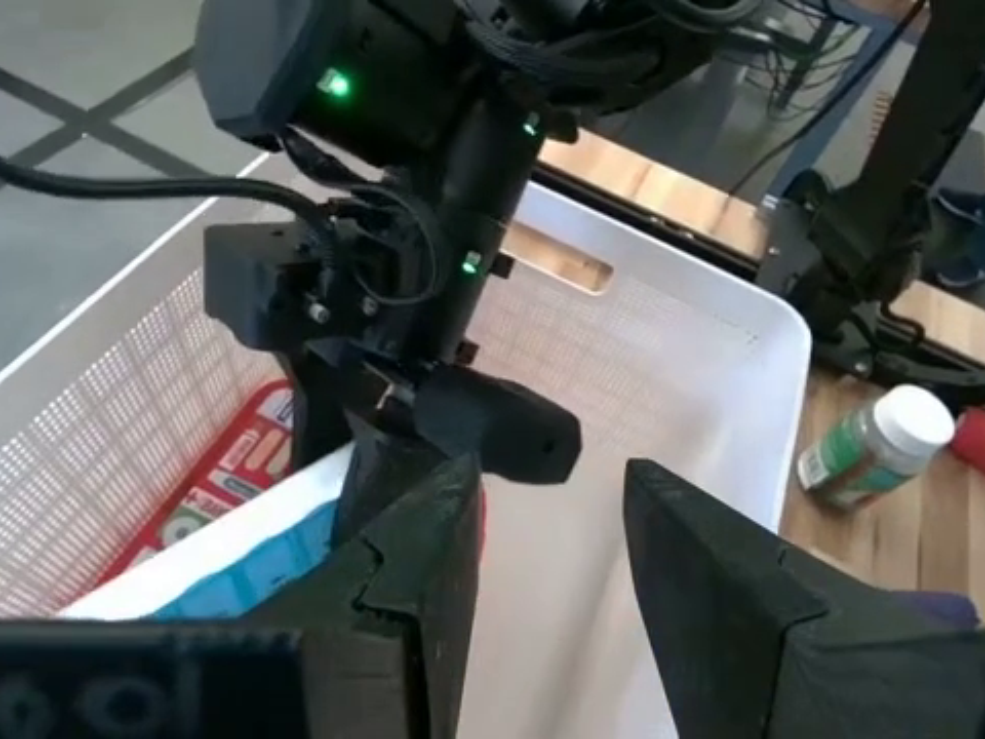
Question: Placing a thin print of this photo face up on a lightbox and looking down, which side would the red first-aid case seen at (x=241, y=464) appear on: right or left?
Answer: Left.

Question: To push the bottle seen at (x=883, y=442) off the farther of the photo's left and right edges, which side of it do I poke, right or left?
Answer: Right.

